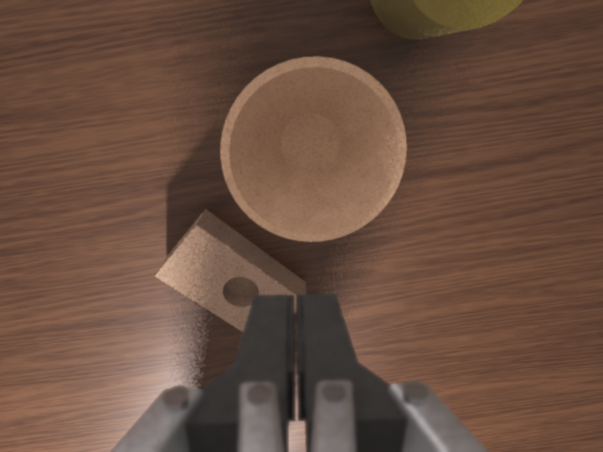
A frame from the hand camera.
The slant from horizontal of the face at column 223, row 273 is 0°.
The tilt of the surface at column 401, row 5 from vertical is 0°.
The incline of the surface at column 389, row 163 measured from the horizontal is 66°.
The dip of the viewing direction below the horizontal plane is 66°.
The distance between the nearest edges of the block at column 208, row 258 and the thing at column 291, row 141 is 3.7 centimetres.
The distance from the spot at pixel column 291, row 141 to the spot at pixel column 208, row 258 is 9.3 centimetres.
